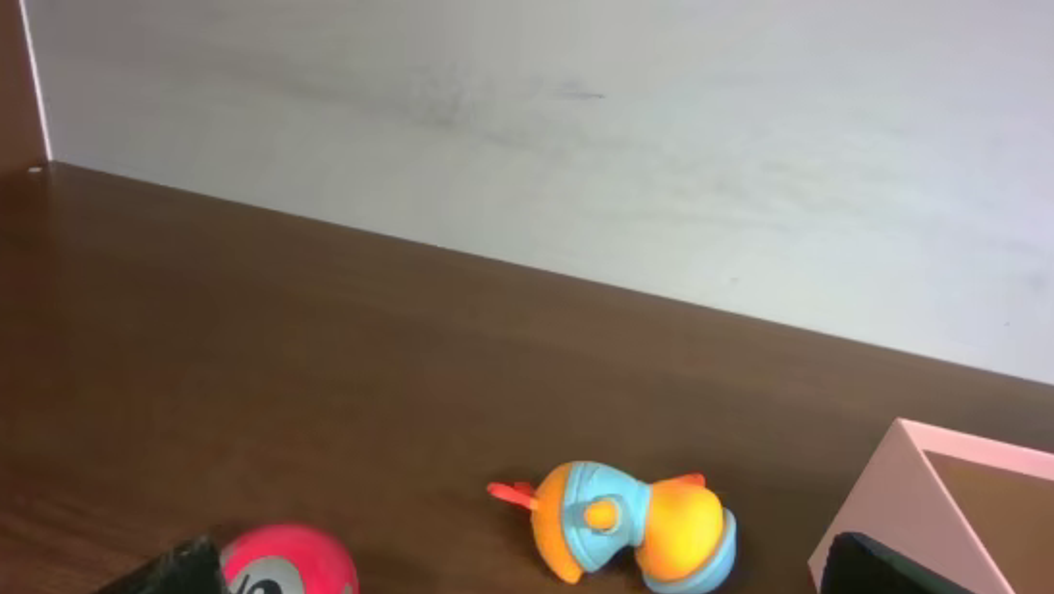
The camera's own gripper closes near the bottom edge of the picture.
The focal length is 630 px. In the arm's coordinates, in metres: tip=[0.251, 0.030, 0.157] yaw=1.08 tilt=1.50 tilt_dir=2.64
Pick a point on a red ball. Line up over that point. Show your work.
Red ball: at (288, 567)
Where the gripper would land: below the picture
Offset right in the picture ≈ -0.064 m
Offset up in the picture ≈ 0.084 m
Picture right, in the arm's axes = (cos(yaw), sin(yaw)) = (cos(1.08), sin(1.08)) = (0.471, 0.882)
Picture up, in the arm's axes = (-sin(yaw), cos(yaw)) = (-0.882, 0.471)
Move = offset right × picture right + offset up × picture up = -0.064 × (0.471, 0.882) + 0.084 × (-0.882, 0.471) = (-0.104, -0.017) m
Target = tip + move = (0.251, 0.030) + (-0.104, -0.017) = (0.147, 0.013) m
Length of the move = √((-0.104)² + (-0.017)²) = 0.105 m
Already lined up (within 0.02 m)? 0.105 ≥ 0.02, so no
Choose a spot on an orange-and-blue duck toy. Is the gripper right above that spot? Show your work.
Orange-and-blue duck toy: at (600, 512)
Where the gripper would land: below the picture
Offset right in the picture ≈ 0.055 m
Offset up in the picture ≈ 0.142 m
Picture right, in the arm's axes = (cos(yaw), sin(yaw)) = (cos(1.08), sin(1.08)) = (0.471, 0.882)
Picture up, in the arm's axes = (-sin(yaw), cos(yaw)) = (-0.882, 0.471)
Move = offset right × picture right + offset up × picture up = 0.055 × (0.471, 0.882) + 0.142 × (-0.882, 0.471) = (-0.099, 0.115) m
Target = tip + move = (0.251, 0.030) + (-0.099, 0.115) = (0.152, 0.145) m
Length of the move = √((-0.099)² + 0.115²) = 0.152 m
Lined up (within 0.02 m)? 0.152 ≥ 0.02, so no
